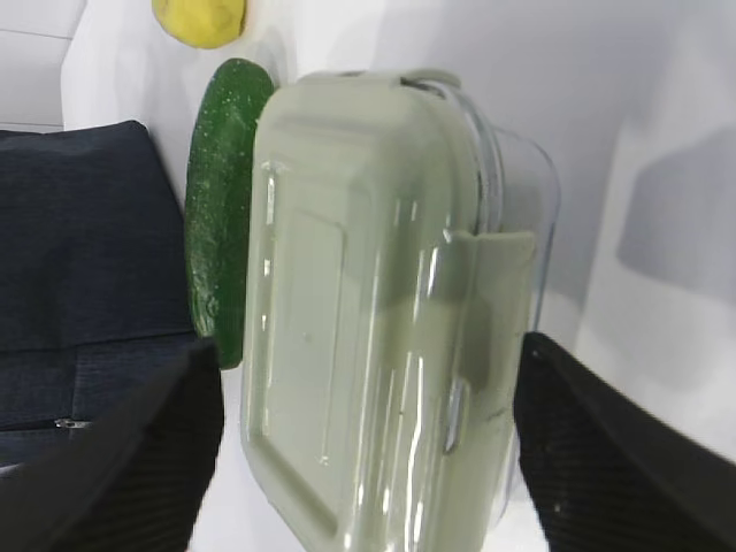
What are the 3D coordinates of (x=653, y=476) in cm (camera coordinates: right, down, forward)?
(3.5, 2.7, 7.0)

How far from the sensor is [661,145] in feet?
0.465

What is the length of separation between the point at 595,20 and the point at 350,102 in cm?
7.2

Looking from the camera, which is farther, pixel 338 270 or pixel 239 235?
pixel 239 235

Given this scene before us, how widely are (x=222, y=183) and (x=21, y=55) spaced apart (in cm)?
75.7

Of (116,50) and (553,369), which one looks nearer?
(553,369)

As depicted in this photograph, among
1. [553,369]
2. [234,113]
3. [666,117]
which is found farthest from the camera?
[234,113]

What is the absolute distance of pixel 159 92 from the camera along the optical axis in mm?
482

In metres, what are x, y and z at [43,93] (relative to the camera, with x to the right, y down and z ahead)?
(-0.557, -0.276, 0.968)

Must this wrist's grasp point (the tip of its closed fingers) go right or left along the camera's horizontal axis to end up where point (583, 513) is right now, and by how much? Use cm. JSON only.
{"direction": "right", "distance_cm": 3.5}

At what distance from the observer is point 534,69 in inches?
6.79

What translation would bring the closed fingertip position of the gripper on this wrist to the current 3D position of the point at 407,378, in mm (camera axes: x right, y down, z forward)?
(10, 4, 15)

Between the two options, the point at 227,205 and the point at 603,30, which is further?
the point at 227,205

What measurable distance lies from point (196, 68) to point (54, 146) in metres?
0.127

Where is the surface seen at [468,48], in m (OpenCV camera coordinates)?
(0.033, -0.071, 0.193)

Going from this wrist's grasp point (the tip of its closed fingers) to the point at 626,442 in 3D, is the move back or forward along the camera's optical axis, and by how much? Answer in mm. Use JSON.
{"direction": "back", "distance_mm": 42}

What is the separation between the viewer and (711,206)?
0.435 ft

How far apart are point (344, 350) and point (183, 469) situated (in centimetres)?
6.0

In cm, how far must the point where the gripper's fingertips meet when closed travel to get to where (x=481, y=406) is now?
3.3

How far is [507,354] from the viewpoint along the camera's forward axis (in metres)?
0.136

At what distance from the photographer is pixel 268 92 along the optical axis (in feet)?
0.969

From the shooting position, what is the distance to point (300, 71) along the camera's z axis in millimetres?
287

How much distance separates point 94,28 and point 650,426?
2.526ft

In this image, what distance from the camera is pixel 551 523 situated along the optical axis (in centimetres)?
10.4

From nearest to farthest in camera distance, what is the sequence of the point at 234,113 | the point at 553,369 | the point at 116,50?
1. the point at 553,369
2. the point at 234,113
3. the point at 116,50

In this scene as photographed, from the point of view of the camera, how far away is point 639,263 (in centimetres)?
14.8

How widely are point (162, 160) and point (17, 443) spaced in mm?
238
